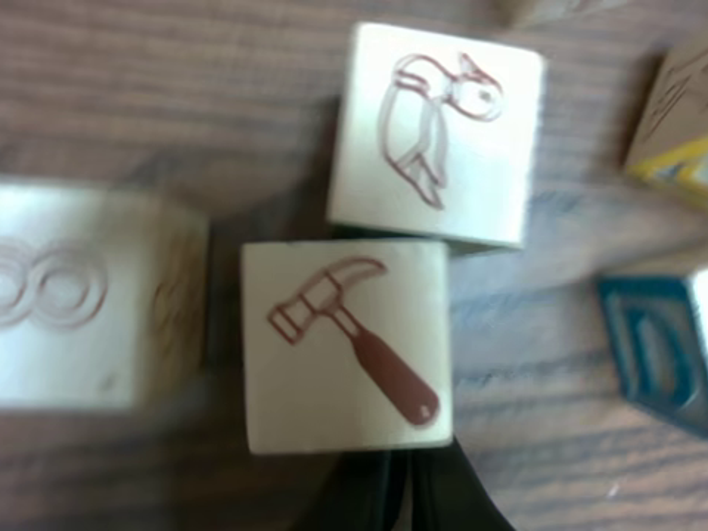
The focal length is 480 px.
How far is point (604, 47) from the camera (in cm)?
10.8
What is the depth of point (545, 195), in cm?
10.6
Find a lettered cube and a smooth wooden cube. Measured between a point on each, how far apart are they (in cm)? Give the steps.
Lettered cube: pixel (441, 101), depth ≈ 6.9 cm
Smooth wooden cube: pixel (64, 264), depth ≈ 6.6 cm
Gap in the image plane ≈ 5.8 cm
Depth gap = 6.9 - 6.6 = 0.3 cm
Total distance = sqrt(gap in the image plane^2 + depth gap^2) = sqrt(5.8^2 + 0.3^2) = 5.8 cm
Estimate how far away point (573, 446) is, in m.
0.105
